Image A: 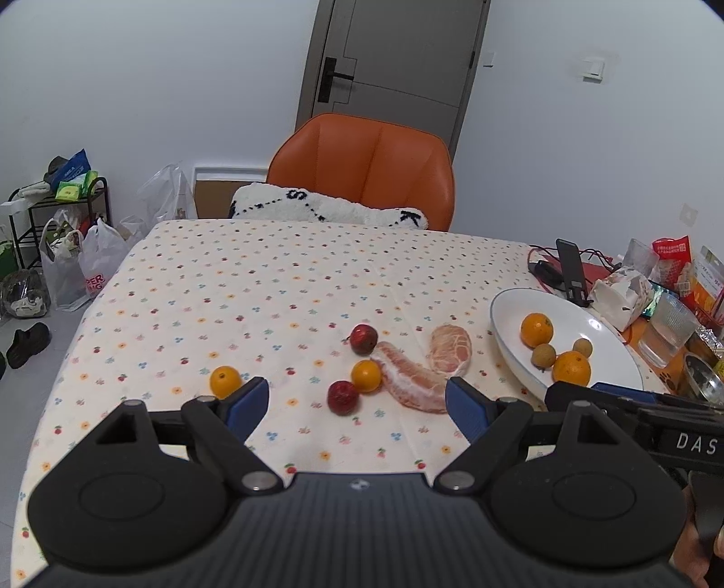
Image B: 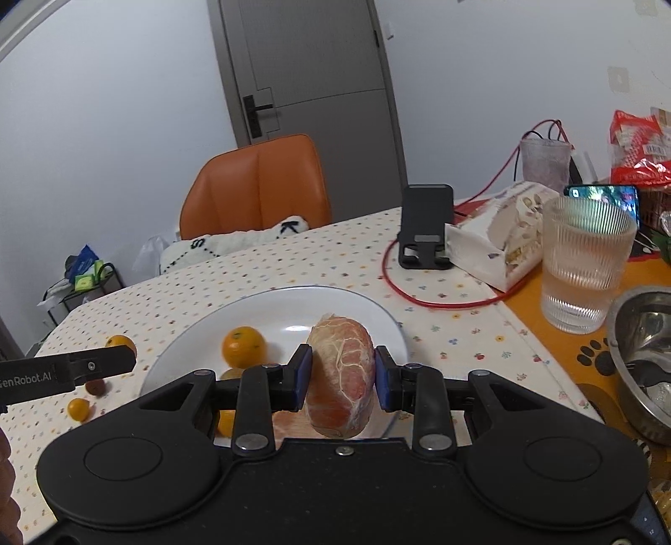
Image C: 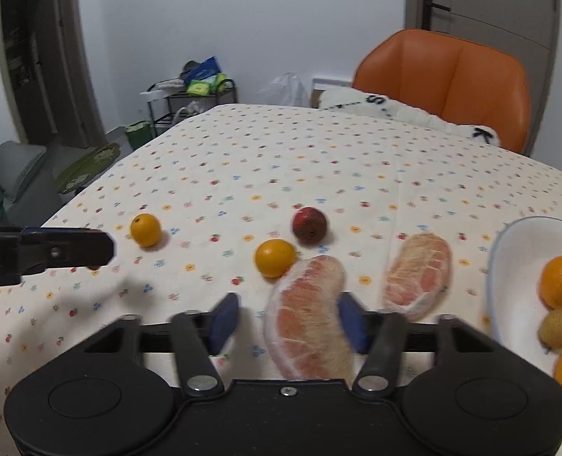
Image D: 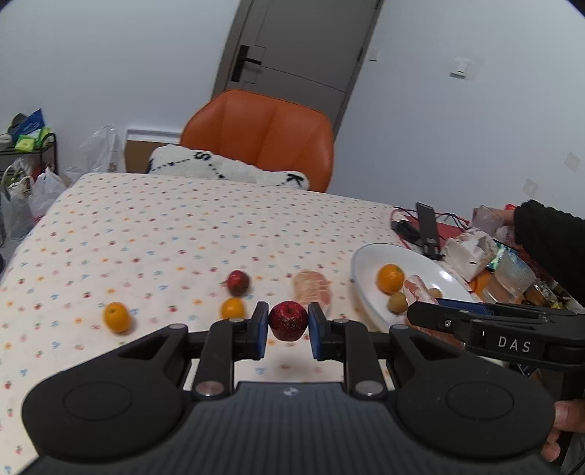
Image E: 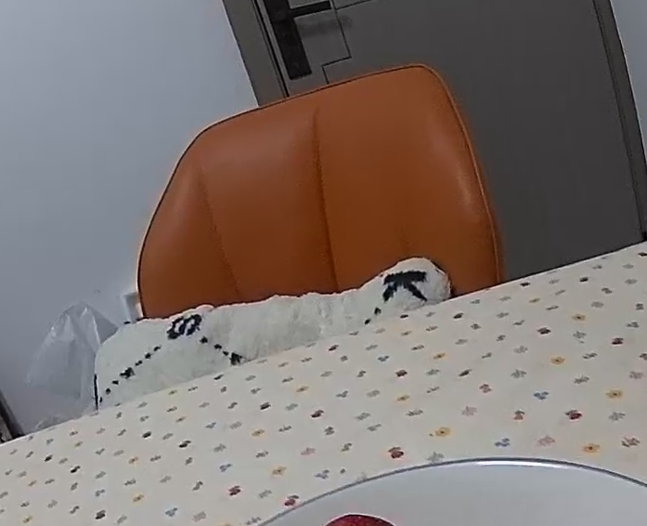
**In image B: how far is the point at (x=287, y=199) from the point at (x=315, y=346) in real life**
The direct distance between the point at (x=315, y=346) and the point at (x=287, y=199) works out to 68.8cm.

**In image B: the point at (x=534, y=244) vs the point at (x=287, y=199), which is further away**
Comparing the point at (x=534, y=244) with the point at (x=287, y=199), the object at greater depth is the point at (x=287, y=199).

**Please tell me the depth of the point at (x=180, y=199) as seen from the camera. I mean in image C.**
The distance from the camera to the point at (x=180, y=199) is 26.2cm.

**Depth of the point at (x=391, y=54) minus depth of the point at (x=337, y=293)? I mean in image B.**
With the point at (x=337, y=293) set to zero depth, the point at (x=391, y=54) sits at 109.5cm.

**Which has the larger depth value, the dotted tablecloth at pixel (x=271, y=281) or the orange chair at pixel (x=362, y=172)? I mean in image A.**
Checking the dotted tablecloth at pixel (x=271, y=281) against the orange chair at pixel (x=362, y=172), the farther from the camera turns out to be the orange chair.

